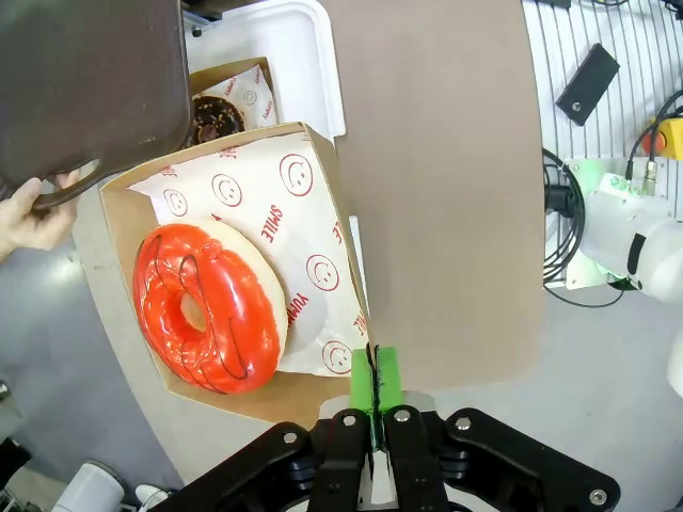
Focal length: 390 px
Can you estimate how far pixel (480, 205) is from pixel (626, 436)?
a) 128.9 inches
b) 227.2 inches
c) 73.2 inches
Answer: c)
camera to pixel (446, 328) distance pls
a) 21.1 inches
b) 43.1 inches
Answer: a)
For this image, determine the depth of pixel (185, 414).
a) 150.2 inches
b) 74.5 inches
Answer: b)
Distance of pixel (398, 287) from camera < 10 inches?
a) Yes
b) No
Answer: b)
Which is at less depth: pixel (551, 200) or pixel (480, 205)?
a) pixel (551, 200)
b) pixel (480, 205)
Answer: b)
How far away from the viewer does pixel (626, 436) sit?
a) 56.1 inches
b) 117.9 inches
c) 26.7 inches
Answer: a)
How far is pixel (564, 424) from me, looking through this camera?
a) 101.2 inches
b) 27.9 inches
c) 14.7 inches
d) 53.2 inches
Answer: d)
